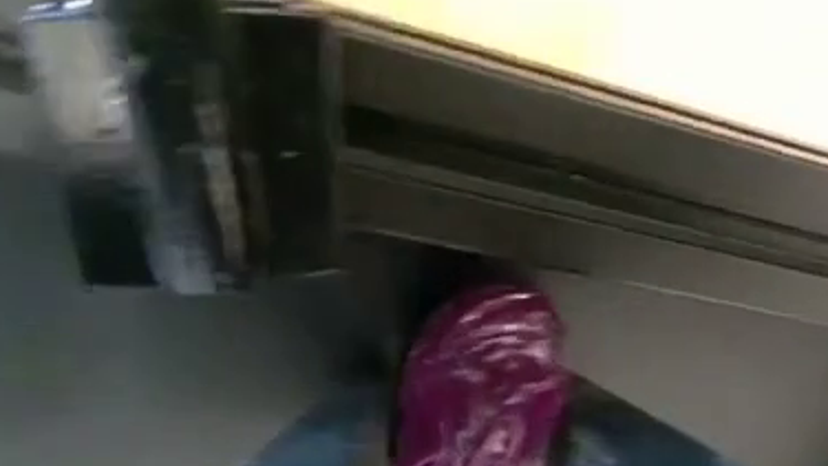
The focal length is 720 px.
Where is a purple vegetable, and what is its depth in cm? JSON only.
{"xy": [482, 378], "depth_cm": 8.9}
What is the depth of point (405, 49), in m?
0.071
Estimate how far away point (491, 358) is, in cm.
8.9
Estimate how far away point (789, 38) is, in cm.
8.5
